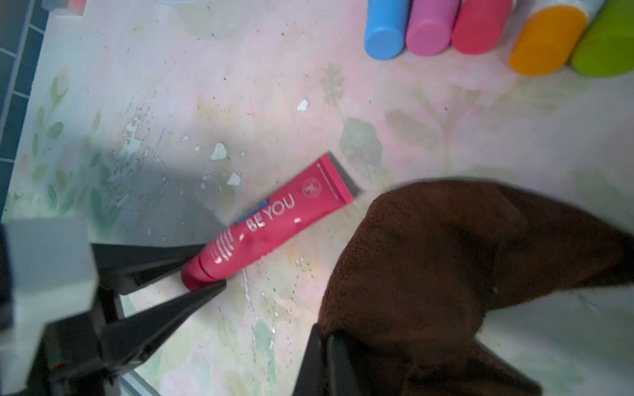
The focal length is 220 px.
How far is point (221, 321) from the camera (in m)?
0.21
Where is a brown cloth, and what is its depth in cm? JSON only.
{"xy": [456, 249], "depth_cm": 13.1}
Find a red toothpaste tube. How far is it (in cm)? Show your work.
Pixel: (315, 193)
Edges: (181, 276), (340, 176)
Span in pixels = sqrt((340 - 181)^2 + (276 - 176)^2) = 188 px
Real span ≈ 15.4 cm
Distance from the camera = focal length * real span / span in pixels = 220 * 15.4 / 188 = 18.0 cm
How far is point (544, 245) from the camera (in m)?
0.12
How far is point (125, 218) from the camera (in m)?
0.28
